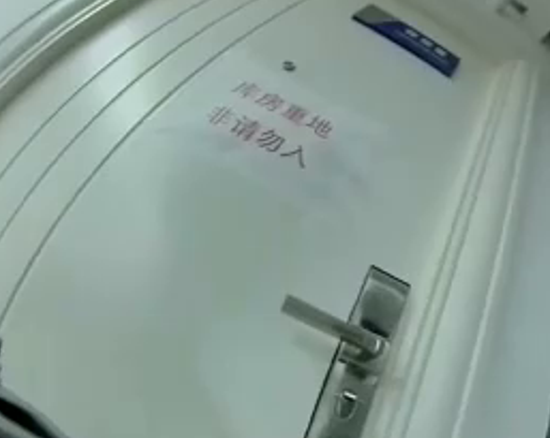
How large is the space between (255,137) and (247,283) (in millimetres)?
237

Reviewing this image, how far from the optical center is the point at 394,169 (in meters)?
0.554

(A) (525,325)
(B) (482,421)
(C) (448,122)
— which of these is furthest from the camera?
(C) (448,122)

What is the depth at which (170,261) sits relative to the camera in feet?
1.481

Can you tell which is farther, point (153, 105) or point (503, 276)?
point (153, 105)

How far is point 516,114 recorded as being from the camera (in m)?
0.637

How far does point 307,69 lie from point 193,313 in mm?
485

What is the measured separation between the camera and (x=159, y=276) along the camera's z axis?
442 mm

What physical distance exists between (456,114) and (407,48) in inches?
8.46

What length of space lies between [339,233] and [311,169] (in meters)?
0.116

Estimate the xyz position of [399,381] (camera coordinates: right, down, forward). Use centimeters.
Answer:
(14.8, 20.4, 35.6)

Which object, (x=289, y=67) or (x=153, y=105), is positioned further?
(x=289, y=67)

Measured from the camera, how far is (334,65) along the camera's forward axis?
671 mm

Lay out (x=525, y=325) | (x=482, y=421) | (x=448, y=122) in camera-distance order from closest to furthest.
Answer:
(x=482, y=421), (x=525, y=325), (x=448, y=122)

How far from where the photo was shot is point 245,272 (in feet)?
1.475

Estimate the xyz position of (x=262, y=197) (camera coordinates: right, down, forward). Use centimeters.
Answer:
(-1.8, -3.0, 50.5)

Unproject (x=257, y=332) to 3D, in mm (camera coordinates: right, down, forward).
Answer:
(-27, 139, 412)

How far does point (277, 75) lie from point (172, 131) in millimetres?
213

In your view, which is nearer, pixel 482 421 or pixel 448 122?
pixel 482 421

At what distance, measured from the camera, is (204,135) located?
552mm

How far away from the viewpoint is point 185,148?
21.20 inches

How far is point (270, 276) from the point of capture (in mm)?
448

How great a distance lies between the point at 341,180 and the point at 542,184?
445 mm
